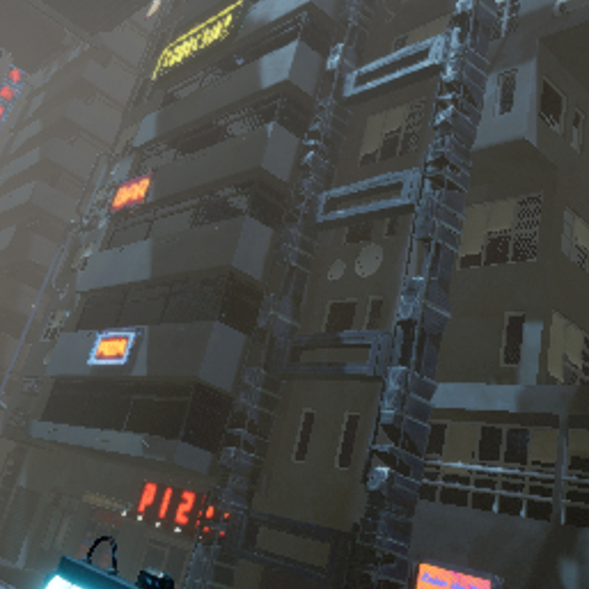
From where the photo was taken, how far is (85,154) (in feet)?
144

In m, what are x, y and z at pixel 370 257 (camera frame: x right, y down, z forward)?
(1.94, -1.09, 19.76)

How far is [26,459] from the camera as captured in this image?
98.0 feet

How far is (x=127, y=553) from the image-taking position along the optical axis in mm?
22475

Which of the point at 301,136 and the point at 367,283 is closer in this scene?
the point at 367,283

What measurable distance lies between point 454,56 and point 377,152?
4.63 meters

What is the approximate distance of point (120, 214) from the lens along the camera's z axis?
83.5 feet

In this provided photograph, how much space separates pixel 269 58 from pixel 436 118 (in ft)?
24.7

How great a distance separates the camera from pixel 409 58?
19.3 m

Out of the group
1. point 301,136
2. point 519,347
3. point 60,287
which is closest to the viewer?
point 519,347

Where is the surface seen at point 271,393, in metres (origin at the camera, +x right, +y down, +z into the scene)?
(-0.62, 2.25, 18.16)

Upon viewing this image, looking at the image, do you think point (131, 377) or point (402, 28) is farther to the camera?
point (402, 28)

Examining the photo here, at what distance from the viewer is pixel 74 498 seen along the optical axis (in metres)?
26.5

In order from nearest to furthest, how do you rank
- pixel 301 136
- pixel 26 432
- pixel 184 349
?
pixel 184 349
pixel 301 136
pixel 26 432

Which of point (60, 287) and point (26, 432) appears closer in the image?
point (26, 432)

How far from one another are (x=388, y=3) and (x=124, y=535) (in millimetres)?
19026

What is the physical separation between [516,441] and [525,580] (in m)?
3.01

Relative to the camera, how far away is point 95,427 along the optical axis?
69.6 feet

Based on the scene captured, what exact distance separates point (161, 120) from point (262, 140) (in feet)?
24.9

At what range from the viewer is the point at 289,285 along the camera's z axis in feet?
62.3

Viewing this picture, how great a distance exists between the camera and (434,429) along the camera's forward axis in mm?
17618

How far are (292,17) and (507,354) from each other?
12.4 m

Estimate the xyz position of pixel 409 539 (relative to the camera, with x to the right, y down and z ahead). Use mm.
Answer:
(1997, 4309, 14191)
